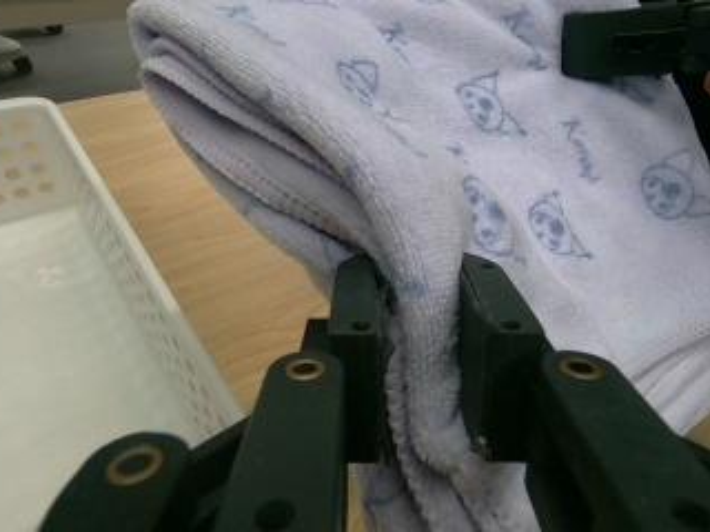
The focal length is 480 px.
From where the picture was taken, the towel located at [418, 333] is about nine centimetres away.
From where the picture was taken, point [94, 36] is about one hundred eighty-eight centimetres away.
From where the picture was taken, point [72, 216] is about thirty-five centimetres away.
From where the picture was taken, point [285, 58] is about eleven centimetres away.
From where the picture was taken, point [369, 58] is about fifteen centimetres away.
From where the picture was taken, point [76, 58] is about one hundred seventy-four centimetres away.
